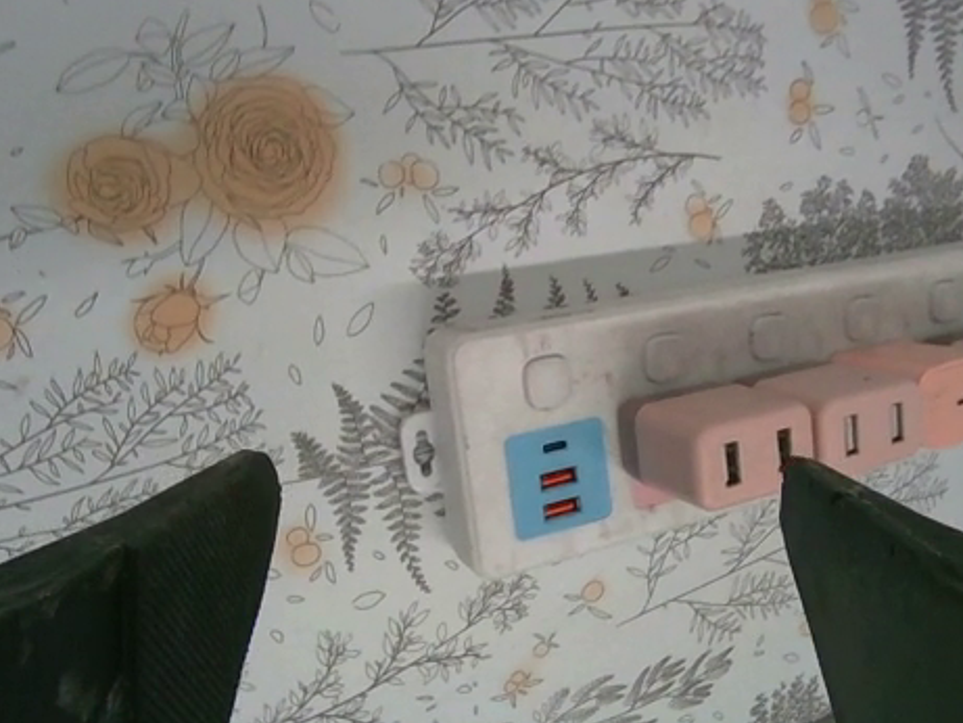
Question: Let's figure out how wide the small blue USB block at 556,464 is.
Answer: Around 3.2 centimetres, I'd say.

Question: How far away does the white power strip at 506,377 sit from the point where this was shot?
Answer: I'd say 24.6 centimetres.

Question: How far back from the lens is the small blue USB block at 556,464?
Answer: Roughly 25.6 centimetres from the viewpoint.

